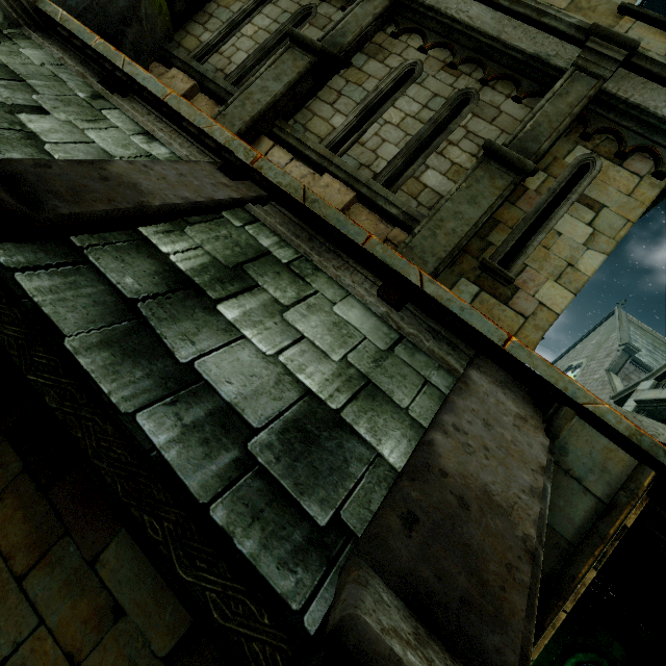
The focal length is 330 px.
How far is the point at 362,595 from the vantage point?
984 millimetres

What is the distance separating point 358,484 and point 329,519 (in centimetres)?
23

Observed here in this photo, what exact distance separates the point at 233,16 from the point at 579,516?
8.77 m

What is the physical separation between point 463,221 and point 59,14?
5.28 metres

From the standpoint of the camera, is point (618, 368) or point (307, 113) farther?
point (618, 368)

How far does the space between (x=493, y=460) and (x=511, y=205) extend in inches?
161

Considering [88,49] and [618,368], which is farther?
[618,368]

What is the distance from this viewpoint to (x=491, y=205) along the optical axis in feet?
13.4

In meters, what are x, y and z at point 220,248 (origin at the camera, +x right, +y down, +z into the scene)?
(-0.82, -0.62, 2.42)

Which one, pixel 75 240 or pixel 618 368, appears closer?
pixel 75 240

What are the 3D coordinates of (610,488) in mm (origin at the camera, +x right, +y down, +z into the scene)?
(1705, 956, 2047)

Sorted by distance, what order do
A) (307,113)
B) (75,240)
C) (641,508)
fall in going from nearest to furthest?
(75,240) → (641,508) → (307,113)

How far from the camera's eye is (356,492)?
1549 millimetres

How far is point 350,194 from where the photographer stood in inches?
180

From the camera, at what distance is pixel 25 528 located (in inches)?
75.2

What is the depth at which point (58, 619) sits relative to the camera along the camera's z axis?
5.81 ft

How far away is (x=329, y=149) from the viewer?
525 cm

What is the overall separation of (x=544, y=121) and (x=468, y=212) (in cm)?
195

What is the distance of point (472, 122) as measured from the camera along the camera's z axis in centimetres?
500

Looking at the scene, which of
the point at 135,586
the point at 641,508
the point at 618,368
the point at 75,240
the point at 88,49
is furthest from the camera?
the point at 618,368

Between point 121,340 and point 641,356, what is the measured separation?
33.2 metres

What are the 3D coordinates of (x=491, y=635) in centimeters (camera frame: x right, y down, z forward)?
(57, 109, 120)

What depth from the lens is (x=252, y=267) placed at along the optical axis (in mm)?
2398
